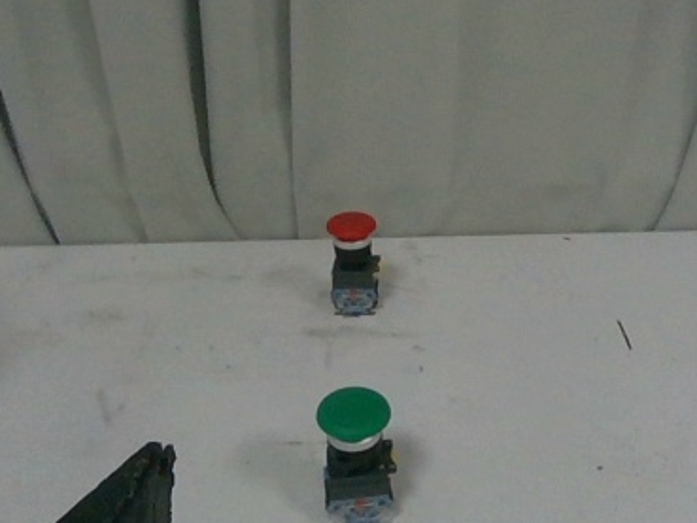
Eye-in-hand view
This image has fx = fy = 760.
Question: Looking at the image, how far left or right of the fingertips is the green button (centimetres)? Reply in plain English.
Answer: 2.7 cm to the left, roughly.

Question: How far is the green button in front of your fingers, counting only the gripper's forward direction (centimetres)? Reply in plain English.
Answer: I'd say 22.1 cm.

